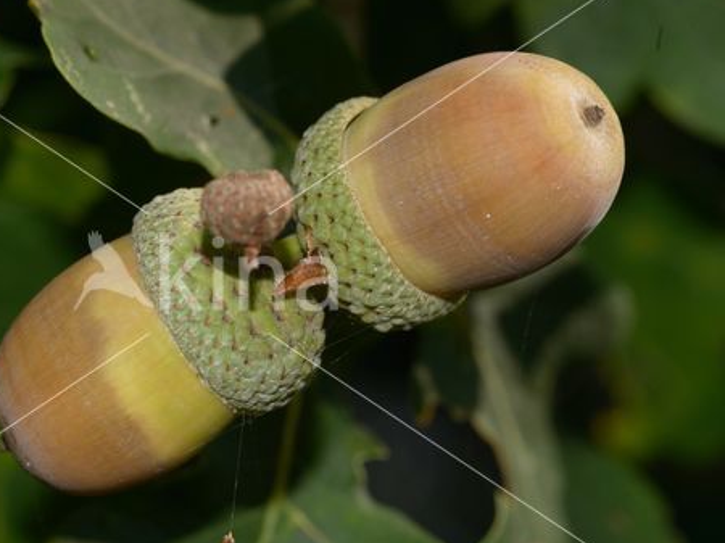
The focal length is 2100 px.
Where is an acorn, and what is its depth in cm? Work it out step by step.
Pixel: (455, 182)
Endpoints: (313, 244), (616, 115)
Size in the image = √((616 - 313)² + (244 - 115)²) = 329 px
Real size ≈ 2.7 cm
Depth = focal length × real size / size in the image = 2100 × 2.7 / 329 = 17.2 cm
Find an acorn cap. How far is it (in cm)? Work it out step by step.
Pixel: (226, 308)
Endpoints: (144, 208), (294, 395)
Size in the image = √((294 - 144)² + (395 - 208)²) = 240 px
Real size ≈ 2.1 cm
Depth = focal length × real size / size in the image = 2100 × 2.1 / 240 = 18.4 cm
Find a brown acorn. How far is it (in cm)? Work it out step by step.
Pixel: (145, 355)
Endpoints: (4, 435), (297, 258)
Size in the image = √((297 - 4)² + (435 - 258)²) = 342 px
Real size ≈ 2.9 cm
Depth = focal length × real size / size in the image = 2100 × 2.9 / 342 = 17.8 cm
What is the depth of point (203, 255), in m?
0.181
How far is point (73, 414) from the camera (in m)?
0.177
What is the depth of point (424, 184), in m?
0.173
